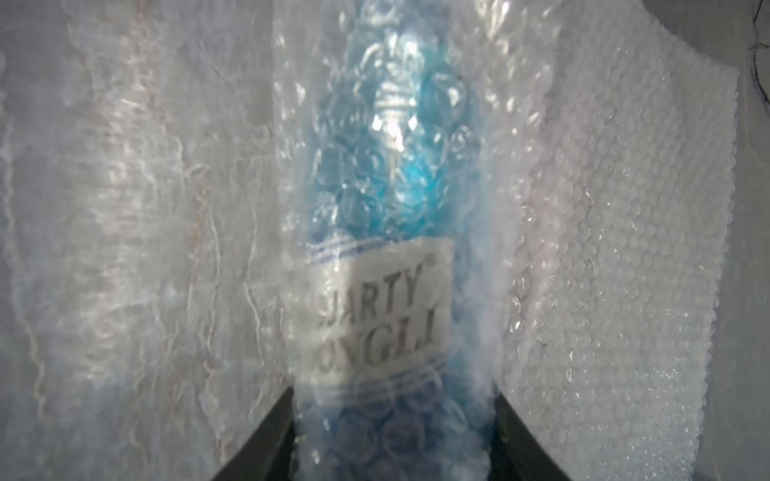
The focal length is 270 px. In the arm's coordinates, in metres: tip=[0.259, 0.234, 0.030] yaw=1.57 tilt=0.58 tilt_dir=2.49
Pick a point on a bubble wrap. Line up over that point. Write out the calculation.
Bubble wrap: at (619, 259)
Spot straight below the gripper: (371, 367)
Error right in the picture ≈ 0.142 m
Error up in the picture ≈ 0.039 m
Picture right, in the arm's axes = (cos(yaw), sin(yaw)) = (cos(1.57), sin(1.57)) = (0.001, 1.000)
Picture up, in the arm's axes = (-sin(yaw), cos(yaw)) = (-1.000, 0.001)
Move = error right × picture right + error up × picture up = 0.142 × (0.001, 1.000) + 0.039 × (-1.000, 0.001) = (-0.039, 0.142) m
Target = tip + move = (0.259, 0.234) + (-0.039, 0.142) = (0.220, 0.376) m
Distance to move = √((-0.039)² + 0.142²) = 0.147 m
Lined up before moving (within 0.02 m)? 0.147 ≥ 0.02, so no
